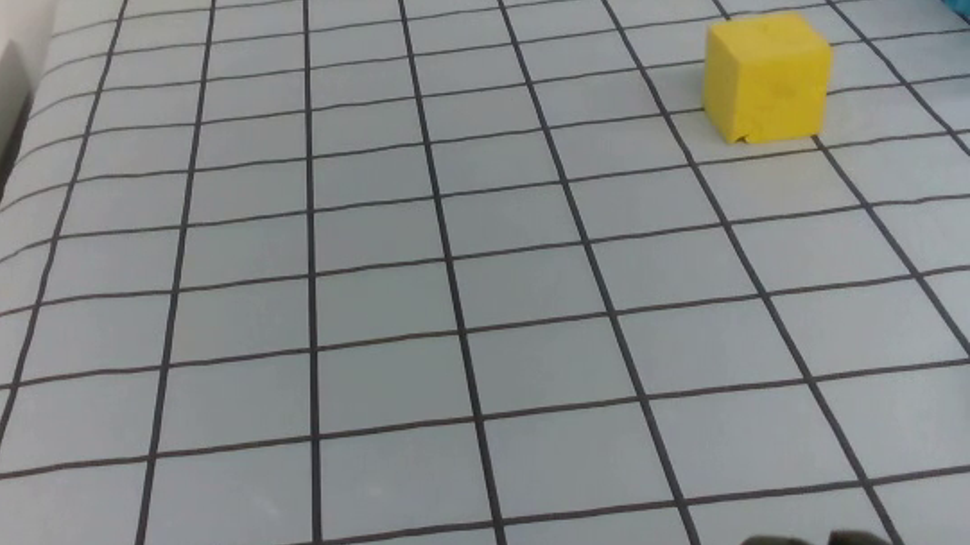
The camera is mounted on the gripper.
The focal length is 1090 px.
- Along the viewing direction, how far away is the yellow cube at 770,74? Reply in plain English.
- The yellow cube at 770,74 sits 42.3 cm from the camera.
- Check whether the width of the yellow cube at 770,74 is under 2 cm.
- nope
